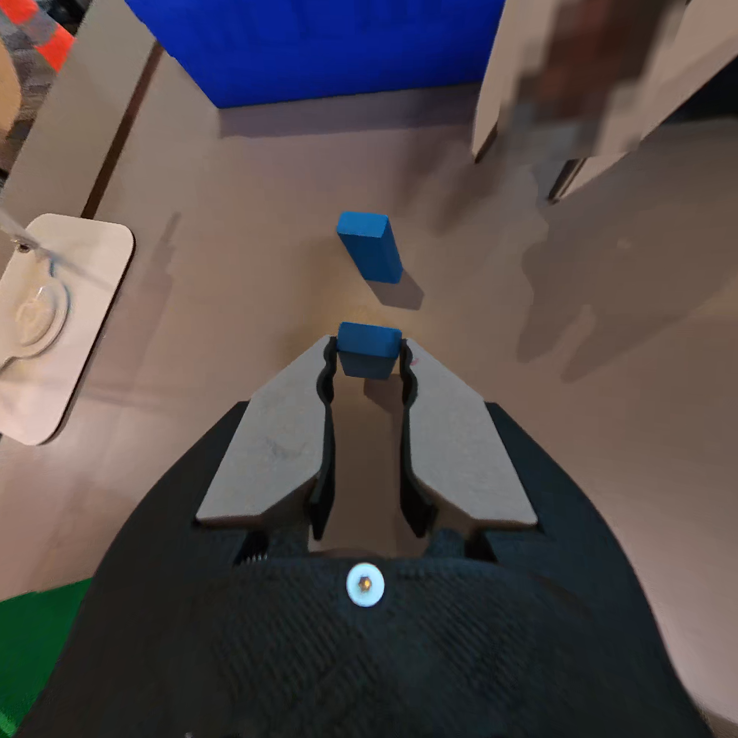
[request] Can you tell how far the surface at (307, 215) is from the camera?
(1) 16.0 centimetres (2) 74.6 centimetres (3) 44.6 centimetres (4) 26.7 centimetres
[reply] (4)
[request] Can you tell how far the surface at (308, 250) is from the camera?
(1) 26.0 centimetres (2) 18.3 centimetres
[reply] (1)
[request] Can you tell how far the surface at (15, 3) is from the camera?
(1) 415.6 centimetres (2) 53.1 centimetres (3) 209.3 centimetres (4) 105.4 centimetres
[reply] (4)
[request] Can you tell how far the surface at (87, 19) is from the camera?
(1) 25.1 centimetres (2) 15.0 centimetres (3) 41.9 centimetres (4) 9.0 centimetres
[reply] (3)
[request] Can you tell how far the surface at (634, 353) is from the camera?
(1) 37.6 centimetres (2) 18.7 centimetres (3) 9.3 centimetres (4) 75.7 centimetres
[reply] (2)
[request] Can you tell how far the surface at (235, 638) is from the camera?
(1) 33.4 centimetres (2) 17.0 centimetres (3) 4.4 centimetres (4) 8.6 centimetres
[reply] (3)
